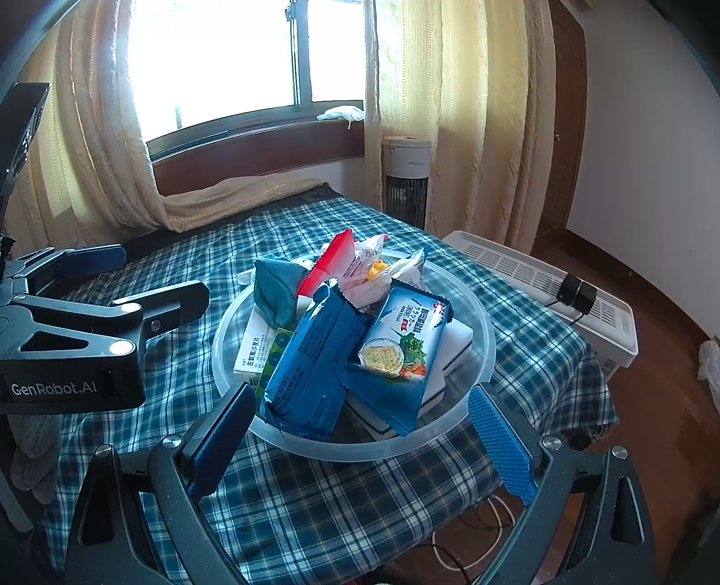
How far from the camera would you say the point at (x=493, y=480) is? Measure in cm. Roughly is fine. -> 15 centimeters
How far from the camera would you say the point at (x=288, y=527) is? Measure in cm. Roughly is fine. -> 12 centimeters
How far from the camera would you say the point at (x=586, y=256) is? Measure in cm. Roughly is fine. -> 180 centimeters
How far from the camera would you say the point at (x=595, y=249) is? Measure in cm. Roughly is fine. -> 171 centimeters
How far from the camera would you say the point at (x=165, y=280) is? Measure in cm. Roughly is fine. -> 34 centimeters
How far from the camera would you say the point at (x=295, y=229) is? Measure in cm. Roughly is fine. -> 43 centimeters
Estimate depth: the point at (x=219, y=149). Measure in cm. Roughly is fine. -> 49 centimeters
